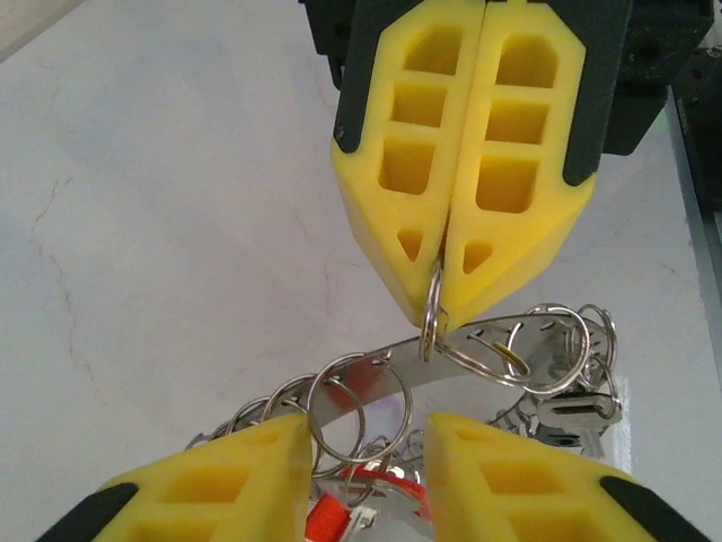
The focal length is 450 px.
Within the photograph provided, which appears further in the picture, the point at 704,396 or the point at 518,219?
the point at 704,396

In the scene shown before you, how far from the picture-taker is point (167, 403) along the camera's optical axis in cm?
24.8

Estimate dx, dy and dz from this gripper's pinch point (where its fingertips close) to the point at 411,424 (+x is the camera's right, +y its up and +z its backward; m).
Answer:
(0.024, -0.044, -0.134)

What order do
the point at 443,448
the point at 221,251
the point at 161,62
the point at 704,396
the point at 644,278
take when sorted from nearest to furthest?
1. the point at 443,448
2. the point at 704,396
3. the point at 644,278
4. the point at 221,251
5. the point at 161,62

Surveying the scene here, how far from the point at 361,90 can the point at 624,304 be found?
0.24 m

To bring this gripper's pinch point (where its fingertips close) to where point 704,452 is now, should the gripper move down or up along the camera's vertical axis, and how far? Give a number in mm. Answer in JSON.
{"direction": "down", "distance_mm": 52}

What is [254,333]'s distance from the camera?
270 millimetres

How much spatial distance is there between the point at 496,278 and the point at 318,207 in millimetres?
259

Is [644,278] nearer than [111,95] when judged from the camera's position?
Yes

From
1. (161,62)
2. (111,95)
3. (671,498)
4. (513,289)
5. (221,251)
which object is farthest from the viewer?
(161,62)

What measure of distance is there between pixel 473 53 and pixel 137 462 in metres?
0.25

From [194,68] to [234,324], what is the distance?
0.33 metres

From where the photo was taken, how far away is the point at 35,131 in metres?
0.42

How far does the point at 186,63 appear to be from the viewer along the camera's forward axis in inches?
18.70

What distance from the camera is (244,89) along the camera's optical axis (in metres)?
0.43

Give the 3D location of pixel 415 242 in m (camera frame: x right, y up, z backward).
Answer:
(0.010, 0.005, -0.086)

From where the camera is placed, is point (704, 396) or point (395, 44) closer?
point (395, 44)

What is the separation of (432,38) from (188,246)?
0.27 meters

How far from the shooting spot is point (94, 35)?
1.756 ft

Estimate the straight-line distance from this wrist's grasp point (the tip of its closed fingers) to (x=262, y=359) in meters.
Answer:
0.18

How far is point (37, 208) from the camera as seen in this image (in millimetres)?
357

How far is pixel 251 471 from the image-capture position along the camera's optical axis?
69mm

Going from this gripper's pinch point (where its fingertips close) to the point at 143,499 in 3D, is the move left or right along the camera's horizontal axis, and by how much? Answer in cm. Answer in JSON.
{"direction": "left", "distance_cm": 3.1}

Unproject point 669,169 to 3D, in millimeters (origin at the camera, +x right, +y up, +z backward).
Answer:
(224, 73, -319)

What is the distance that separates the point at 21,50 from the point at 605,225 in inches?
25.98

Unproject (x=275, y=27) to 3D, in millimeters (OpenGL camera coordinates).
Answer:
(-99, 279, -507)

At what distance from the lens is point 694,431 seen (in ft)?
0.71
